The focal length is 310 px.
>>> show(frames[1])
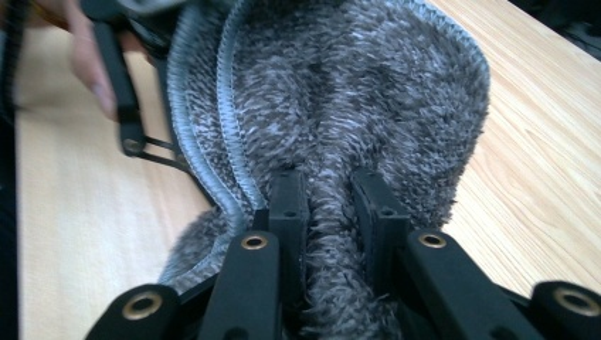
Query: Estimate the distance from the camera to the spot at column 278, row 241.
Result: 70 mm
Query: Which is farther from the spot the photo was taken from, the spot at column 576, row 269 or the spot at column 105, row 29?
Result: the spot at column 576, row 269
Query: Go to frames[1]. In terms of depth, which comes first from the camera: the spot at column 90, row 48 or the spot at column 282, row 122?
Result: the spot at column 282, row 122
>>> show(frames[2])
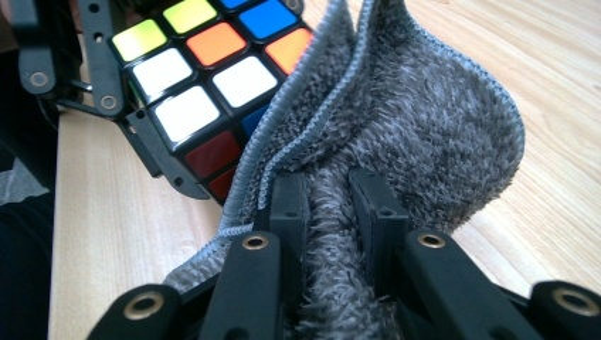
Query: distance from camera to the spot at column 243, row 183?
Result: 92 mm
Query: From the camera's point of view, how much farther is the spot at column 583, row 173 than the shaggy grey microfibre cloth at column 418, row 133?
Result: 102 mm
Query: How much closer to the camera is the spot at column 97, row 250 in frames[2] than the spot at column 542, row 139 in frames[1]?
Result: 97 mm
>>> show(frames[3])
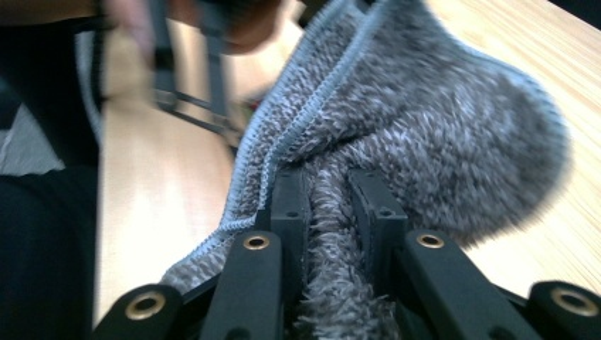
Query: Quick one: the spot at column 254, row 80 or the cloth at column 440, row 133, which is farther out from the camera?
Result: the spot at column 254, row 80
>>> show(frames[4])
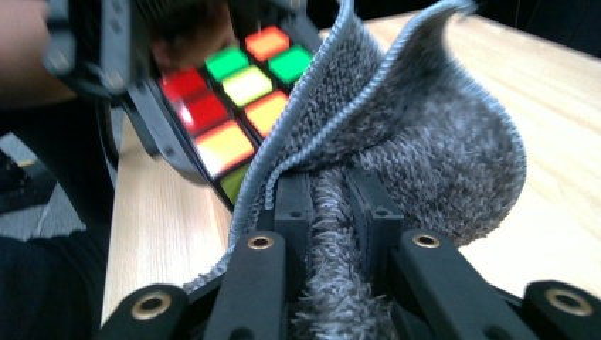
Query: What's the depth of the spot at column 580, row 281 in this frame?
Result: 193 mm
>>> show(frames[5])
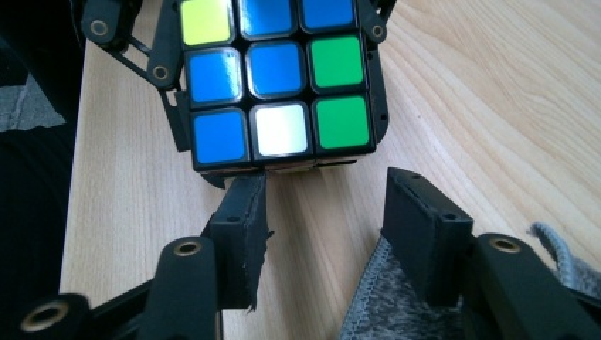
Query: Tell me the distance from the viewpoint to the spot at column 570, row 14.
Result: 241 mm
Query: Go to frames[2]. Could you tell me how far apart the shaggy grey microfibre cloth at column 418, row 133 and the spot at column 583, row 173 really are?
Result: 181 mm
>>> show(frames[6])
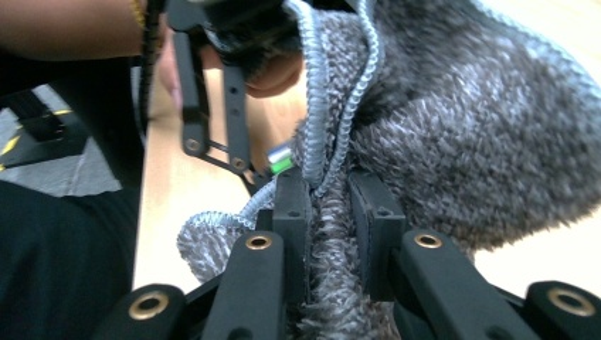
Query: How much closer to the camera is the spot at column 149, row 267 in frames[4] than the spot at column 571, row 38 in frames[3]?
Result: 161 mm
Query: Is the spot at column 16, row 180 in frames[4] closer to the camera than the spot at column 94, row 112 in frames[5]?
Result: no
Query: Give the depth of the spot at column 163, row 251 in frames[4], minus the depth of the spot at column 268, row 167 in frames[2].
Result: 138 mm
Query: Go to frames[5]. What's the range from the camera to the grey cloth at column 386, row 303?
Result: 124 mm
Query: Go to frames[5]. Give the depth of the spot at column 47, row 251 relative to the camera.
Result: 179 mm
